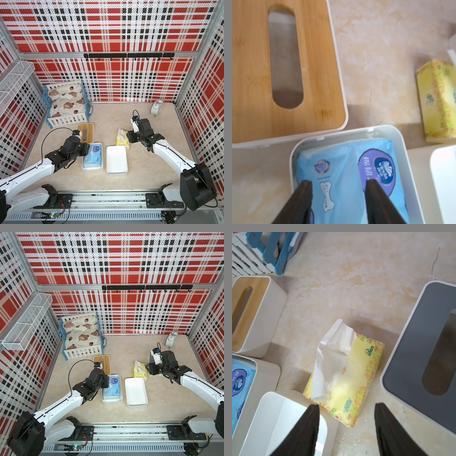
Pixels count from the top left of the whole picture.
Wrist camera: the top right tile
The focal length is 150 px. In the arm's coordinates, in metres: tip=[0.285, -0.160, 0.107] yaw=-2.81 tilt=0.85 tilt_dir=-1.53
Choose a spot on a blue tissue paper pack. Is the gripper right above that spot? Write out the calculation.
Blue tissue paper pack: pixel (341, 164)
Going straight down, the gripper lands at: (324, 181)
Gap right in the image ≈ 0.016 m
Gap up in the image ≈ 0.012 m
Image right, in the arm's axes = (cos(yaw), sin(yaw)) = (cos(-2.81), sin(-2.81)) = (-0.946, -0.326)
Image up, in the arm's axes = (-sin(yaw), cos(yaw)) = (0.326, -0.946)
Move = gap right · image right + gap up · image up = 0.016 · (-0.946, -0.326) + 0.012 · (0.326, -0.946) = (-0.011, -0.017) m
Target = tip + move = (0.285, -0.160) + (-0.011, -0.017) = (0.274, -0.177) m
Distance to move = √((-0.011)² + (-0.017)²) = 0.02025 m
Lined up (within 0.02 m)? 0.02025 ≥ 0.02, so no
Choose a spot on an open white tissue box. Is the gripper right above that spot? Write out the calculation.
Open white tissue box: pixel (352, 133)
Going straight down, the gripper lands at: (324, 181)
Gap right in the image ≈ 0.029 m
Gap up in the image ≈ 0.042 m
Image right, in the arm's axes = (cos(yaw), sin(yaw)) = (cos(-2.81), sin(-2.81)) = (-0.946, -0.326)
Image up, in the arm's axes = (-sin(yaw), cos(yaw)) = (0.326, -0.946)
Move = gap right · image right + gap up · image up = 0.029 · (-0.946, -0.326) + 0.042 · (0.326, -0.946) = (-0.014, -0.049) m
Target = tip + move = (0.285, -0.160) + (-0.014, -0.049) = (0.271, -0.209) m
Distance to move = √((-0.014)² + (-0.049)²) = 0.051 m
Lined up (within 0.02 m)? 0.051 ≥ 0.02, so no
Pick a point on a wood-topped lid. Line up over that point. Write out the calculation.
Wood-topped lid: pixel (254, 68)
Going straight down, the gripper lands at: (324, 181)
Gap right in the image ≈ -0.071 m
Gap up in the image ≈ 0.097 m
Image right, in the arm's axes = (cos(yaw), sin(yaw)) = (cos(-2.81), sin(-2.81)) = (-0.946, -0.326)
Image up, in the arm's axes = (-sin(yaw), cos(yaw)) = (0.326, -0.946)
Move = gap right · image right + gap up · image up = -0.071 · (-0.946, -0.326) + 0.097 · (0.326, -0.946) = (0.099, -0.069) m
Target = tip + move = (0.285, -0.160) + (0.099, -0.069) = (0.384, -0.229) m
Distance to move = √(0.099² + (-0.069)²) = 0.121 m
Lined up before moving (within 0.02 m)? 0.121 ≥ 0.02, so no
